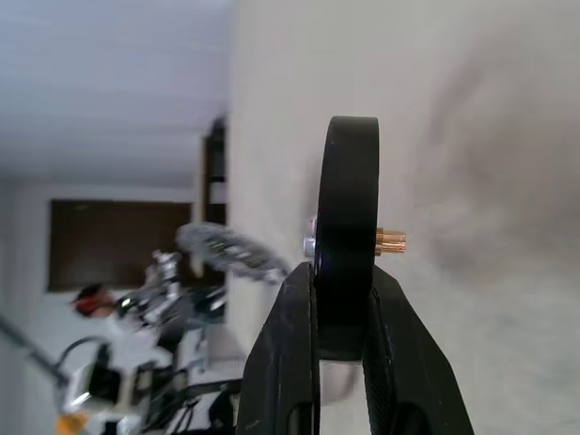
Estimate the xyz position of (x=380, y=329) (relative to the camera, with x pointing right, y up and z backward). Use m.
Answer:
(0.018, -0.022, -0.072)

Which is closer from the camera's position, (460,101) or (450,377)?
(450,377)

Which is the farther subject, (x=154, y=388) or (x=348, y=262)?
(x=154, y=388)

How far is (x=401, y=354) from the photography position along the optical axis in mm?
68

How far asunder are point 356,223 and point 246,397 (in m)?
0.040

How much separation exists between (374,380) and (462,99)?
13.9cm

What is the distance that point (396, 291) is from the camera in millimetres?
79

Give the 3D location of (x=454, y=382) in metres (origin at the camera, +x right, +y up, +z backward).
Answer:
(0.029, -0.029, -0.064)

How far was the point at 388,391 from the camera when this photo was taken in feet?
0.209

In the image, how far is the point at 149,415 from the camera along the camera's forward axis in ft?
1.160

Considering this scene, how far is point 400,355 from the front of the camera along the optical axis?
0.222 ft

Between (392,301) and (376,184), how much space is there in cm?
2.5

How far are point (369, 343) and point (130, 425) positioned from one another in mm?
390

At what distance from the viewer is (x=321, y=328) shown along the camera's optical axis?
0.280ft

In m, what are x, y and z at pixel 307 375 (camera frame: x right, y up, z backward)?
(0.003, -0.027, -0.064)

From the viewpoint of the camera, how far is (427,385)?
0.208 feet

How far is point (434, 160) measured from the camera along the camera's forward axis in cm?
18.1

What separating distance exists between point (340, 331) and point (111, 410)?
0.357 m

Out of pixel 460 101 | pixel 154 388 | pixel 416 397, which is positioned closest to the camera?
pixel 416 397

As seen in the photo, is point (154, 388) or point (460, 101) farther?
point (154, 388)

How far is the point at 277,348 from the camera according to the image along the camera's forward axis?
0.225ft

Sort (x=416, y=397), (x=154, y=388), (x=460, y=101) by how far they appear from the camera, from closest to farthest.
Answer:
(x=416, y=397), (x=460, y=101), (x=154, y=388)
